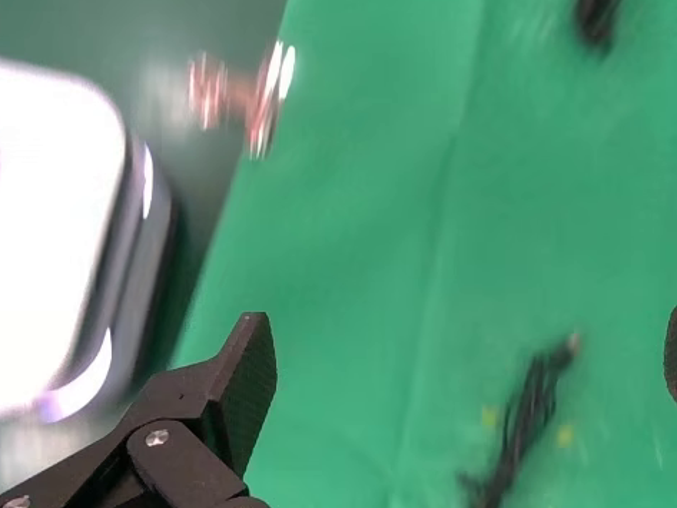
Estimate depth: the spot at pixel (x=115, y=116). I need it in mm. 475 mm
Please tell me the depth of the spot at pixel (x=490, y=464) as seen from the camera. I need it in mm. 410 mm
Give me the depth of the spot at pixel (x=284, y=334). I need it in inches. 17.2 in
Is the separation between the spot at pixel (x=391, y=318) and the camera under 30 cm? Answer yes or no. No
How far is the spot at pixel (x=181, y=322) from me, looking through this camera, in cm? 44.8 cm
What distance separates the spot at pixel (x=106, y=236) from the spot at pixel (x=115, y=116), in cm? 8.8 cm
